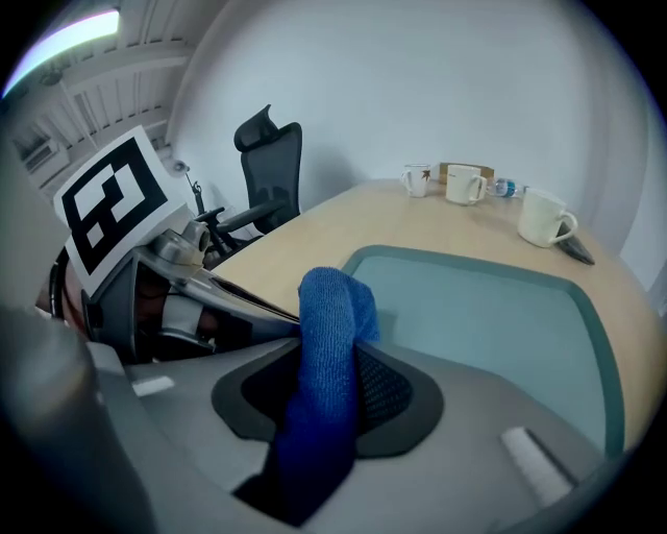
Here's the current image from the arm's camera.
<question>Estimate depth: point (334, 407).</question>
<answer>6.5 cm</answer>
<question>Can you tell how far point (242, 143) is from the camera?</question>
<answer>67.7 cm</answer>
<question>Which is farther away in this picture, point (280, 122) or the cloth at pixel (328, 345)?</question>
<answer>point (280, 122)</answer>
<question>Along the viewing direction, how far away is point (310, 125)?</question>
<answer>78.4 cm</answer>
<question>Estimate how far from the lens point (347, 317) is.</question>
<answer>10.2 cm</answer>
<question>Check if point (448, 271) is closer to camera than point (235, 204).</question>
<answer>yes</answer>
